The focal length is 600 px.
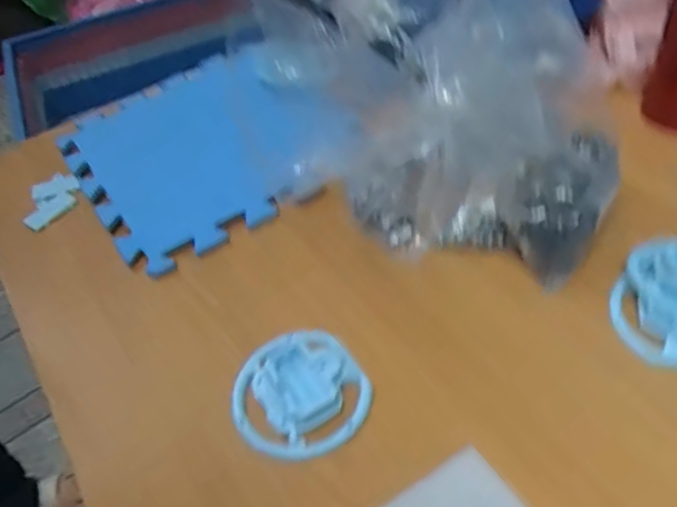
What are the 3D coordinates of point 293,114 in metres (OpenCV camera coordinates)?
(-0.077, -0.236, 1.025)

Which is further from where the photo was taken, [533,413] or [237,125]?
[237,125]

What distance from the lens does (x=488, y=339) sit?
55.0cm

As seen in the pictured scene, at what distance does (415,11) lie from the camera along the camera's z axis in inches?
31.77

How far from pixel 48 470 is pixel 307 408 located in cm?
122.3

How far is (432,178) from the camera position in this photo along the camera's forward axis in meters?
0.528

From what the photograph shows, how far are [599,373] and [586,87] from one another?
14.33 inches

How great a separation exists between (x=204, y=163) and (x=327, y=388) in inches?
26.92

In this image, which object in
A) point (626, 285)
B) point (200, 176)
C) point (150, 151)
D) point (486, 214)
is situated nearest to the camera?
point (626, 285)

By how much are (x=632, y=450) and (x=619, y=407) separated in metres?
0.036

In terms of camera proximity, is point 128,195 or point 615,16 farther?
point 128,195

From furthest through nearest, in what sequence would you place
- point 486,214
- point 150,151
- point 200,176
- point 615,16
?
point 200,176
point 150,151
point 615,16
point 486,214

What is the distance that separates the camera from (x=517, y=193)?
0.516m

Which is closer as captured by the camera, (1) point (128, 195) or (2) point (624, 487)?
(2) point (624, 487)

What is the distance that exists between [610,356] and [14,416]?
143.2 cm

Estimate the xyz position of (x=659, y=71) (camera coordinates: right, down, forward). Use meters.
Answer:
(0.336, -0.190, 0.622)

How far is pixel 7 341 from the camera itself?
1793 mm

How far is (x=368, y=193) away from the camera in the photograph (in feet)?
1.940

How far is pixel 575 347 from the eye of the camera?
19.97 inches

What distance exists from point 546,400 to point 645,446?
8.2 centimetres

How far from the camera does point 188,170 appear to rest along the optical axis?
1051 millimetres

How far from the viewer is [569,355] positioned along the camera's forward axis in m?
0.509

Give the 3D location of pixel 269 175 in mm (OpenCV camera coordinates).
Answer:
(-129, -146, 1124)
